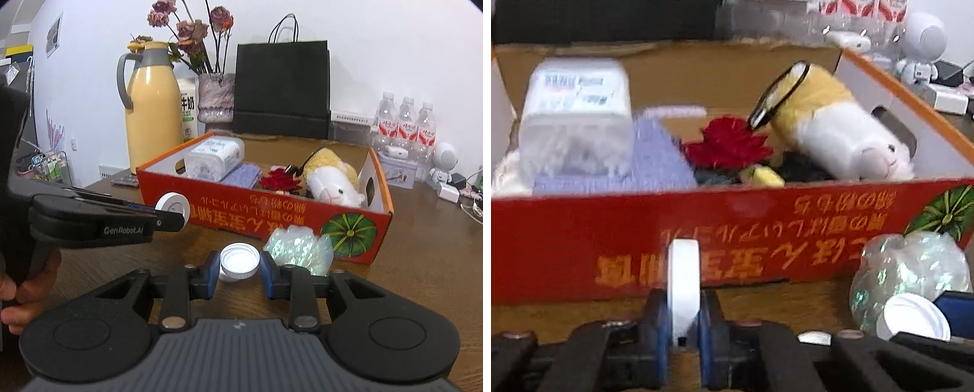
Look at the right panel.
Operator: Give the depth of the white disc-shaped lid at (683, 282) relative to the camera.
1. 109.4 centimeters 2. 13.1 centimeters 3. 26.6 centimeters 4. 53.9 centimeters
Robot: 2. 13.1 centimeters
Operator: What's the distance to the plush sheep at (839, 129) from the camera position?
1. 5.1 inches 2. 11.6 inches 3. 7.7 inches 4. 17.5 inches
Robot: 2. 11.6 inches
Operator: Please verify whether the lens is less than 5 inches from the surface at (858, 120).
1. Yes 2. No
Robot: 2. No
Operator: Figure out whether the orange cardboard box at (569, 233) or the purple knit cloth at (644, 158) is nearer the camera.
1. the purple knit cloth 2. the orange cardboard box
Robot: 2. the orange cardboard box
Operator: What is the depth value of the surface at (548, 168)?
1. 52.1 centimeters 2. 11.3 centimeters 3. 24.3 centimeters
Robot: 3. 24.3 centimeters
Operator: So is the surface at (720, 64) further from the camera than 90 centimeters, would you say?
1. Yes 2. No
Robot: 2. No
